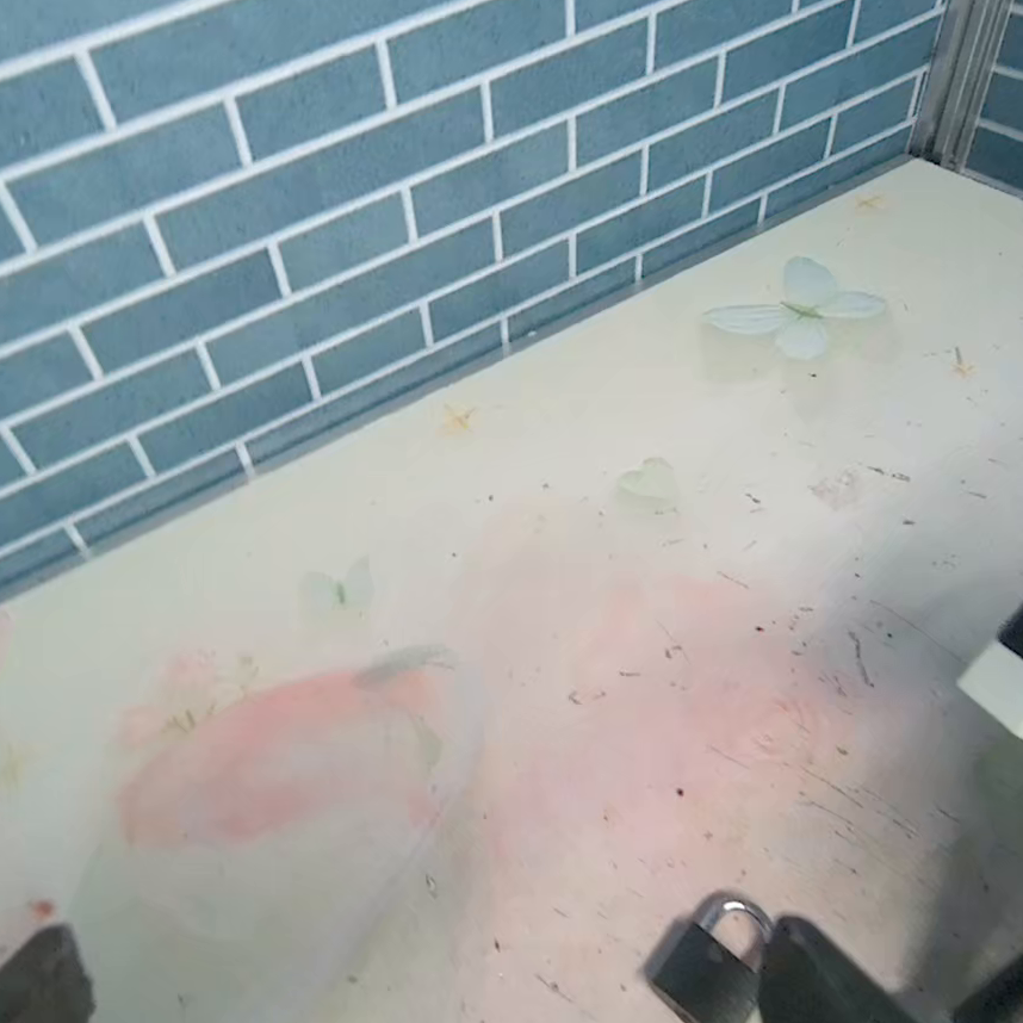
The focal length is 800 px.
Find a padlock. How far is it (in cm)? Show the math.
Position in the image: (705, 972)
Edge pixels: (680, 1018), (757, 905)
Span in pixels = sqrt((757 - 680)^2 + (1018 - 905)^2) = 137 px
Actual span: about 5.5 cm
Distance = focal length * actual span / span in pixels = 800 * 5.5 / 137 = 32.1 cm
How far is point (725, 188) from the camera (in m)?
0.637
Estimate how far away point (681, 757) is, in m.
0.372
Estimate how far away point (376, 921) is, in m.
0.349
